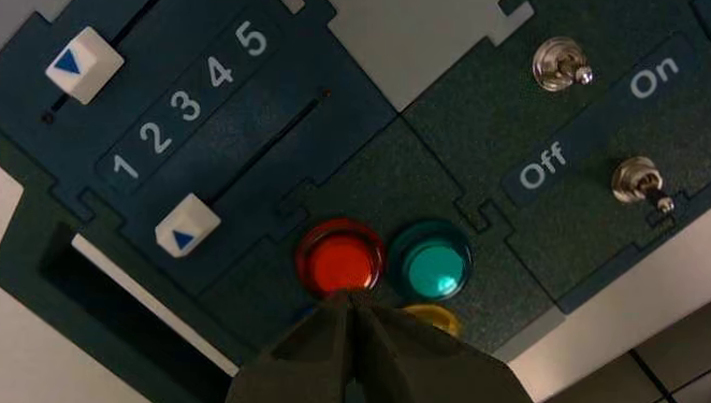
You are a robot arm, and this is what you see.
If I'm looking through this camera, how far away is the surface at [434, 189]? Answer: 6.6 in
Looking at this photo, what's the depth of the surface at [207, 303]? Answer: 6.6 in
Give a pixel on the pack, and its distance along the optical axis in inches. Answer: not in this picture
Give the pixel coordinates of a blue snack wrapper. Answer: blue snack wrapper not visible
